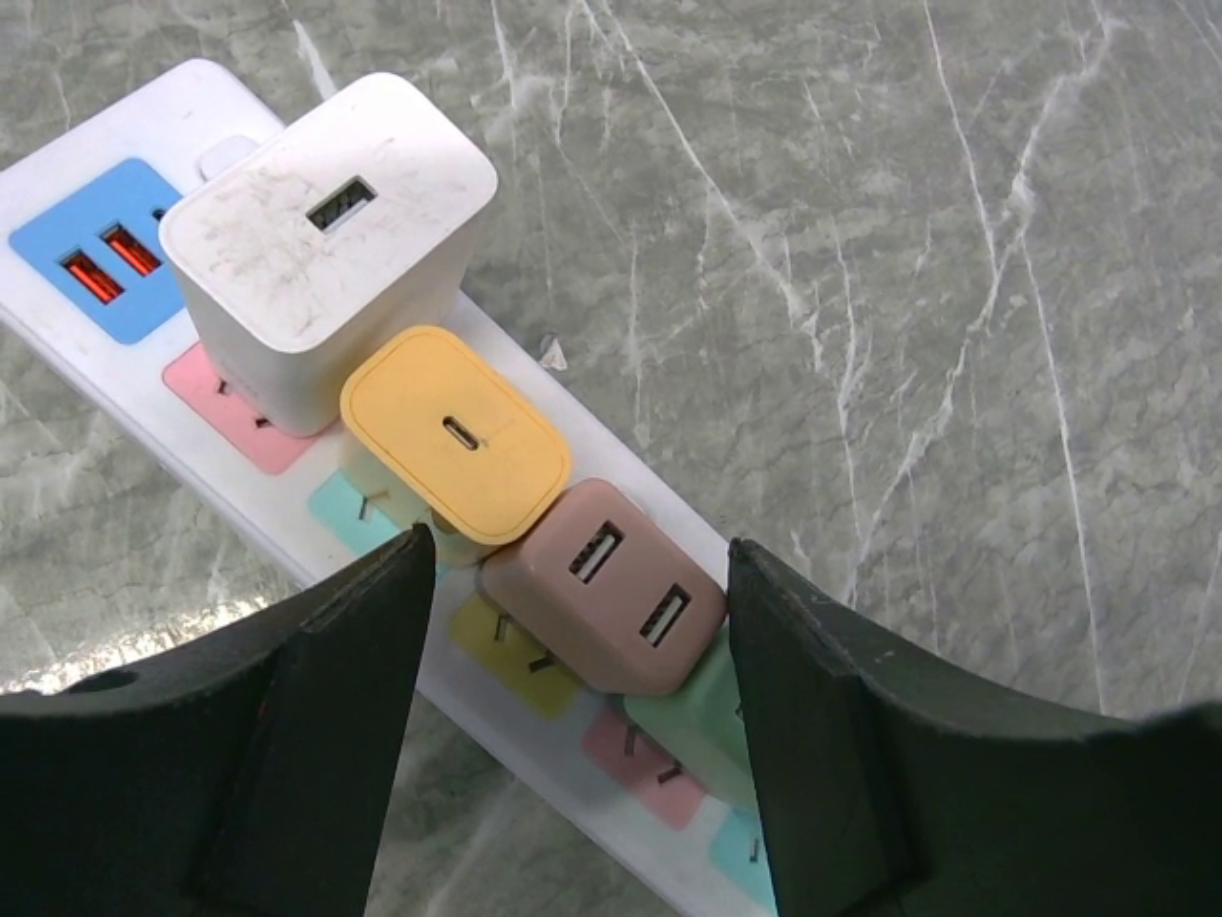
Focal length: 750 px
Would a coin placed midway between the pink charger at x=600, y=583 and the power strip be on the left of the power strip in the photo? No
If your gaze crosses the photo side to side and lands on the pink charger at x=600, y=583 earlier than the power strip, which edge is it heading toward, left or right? Left
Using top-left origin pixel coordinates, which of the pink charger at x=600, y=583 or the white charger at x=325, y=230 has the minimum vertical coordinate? The white charger
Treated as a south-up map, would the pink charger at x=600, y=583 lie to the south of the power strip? No
